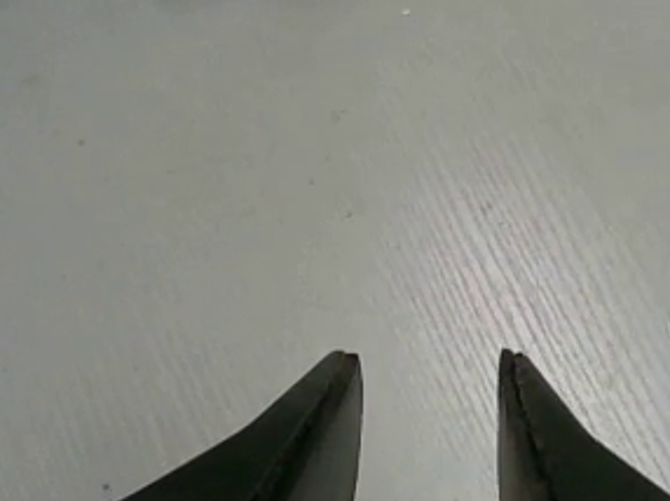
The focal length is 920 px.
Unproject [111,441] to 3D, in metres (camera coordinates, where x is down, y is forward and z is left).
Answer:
(0.069, 0.341, 0.079)

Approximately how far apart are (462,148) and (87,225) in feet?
0.482

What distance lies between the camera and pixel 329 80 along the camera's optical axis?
0.375 m

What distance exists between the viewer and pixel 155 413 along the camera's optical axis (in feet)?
1.123

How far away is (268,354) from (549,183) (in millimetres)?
126

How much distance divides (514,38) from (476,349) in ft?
0.429

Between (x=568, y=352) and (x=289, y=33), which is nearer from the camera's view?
(x=568, y=352)

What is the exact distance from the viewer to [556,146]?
35.8 cm

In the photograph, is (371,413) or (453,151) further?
(453,151)

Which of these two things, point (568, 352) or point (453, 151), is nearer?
point (568, 352)

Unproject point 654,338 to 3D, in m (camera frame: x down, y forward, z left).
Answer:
(0.033, 0.333, -0.120)

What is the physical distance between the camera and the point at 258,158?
36.7cm

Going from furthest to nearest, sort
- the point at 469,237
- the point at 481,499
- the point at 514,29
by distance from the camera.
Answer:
the point at 514,29 > the point at 469,237 > the point at 481,499

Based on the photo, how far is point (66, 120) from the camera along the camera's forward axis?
379 mm

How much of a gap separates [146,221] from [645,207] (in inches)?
7.59

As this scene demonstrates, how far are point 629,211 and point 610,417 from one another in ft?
0.266

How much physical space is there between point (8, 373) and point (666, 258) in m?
0.249

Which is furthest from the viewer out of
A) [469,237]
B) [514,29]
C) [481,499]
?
[514,29]

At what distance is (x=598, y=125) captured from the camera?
359mm

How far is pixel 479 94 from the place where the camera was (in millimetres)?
367

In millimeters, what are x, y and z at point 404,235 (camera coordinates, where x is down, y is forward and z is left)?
(-6, 353, -27)

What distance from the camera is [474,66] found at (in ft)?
1.217

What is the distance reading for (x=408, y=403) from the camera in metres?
0.335
